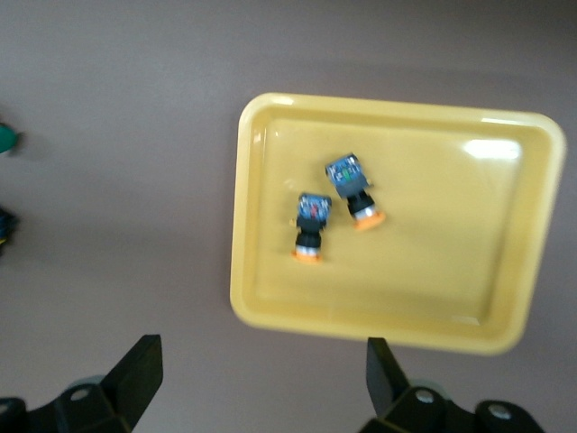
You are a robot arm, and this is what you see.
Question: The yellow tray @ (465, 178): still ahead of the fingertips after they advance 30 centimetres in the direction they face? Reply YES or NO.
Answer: NO

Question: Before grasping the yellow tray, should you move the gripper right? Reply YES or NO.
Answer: YES

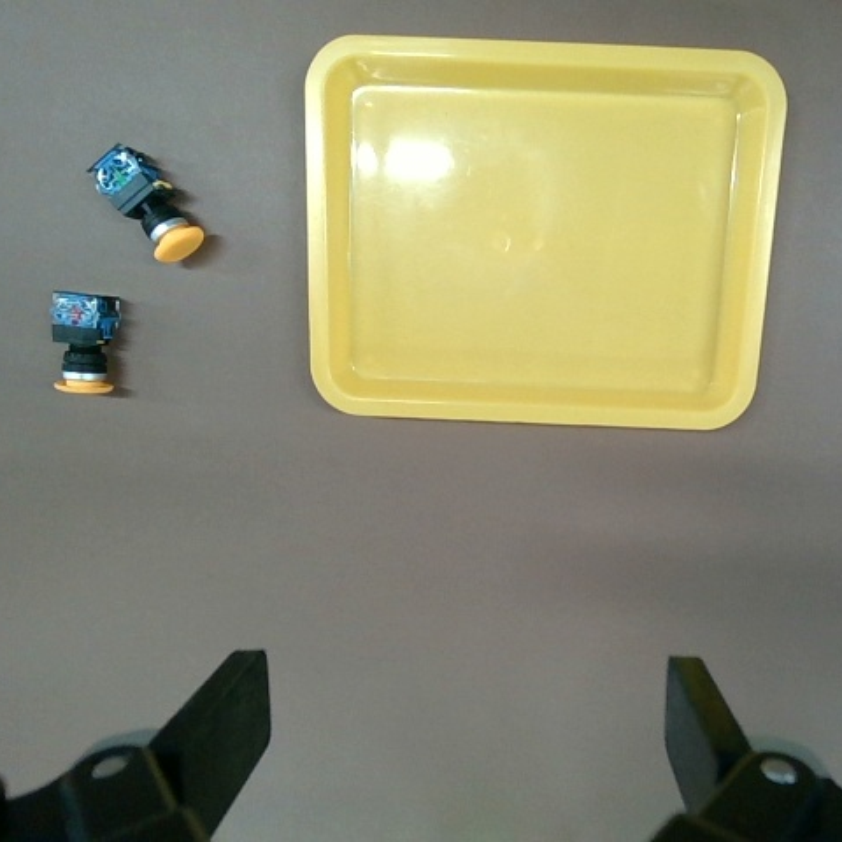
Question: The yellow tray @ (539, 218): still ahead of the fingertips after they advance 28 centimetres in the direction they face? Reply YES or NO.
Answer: YES

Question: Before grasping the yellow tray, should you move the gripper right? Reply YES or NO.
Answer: YES

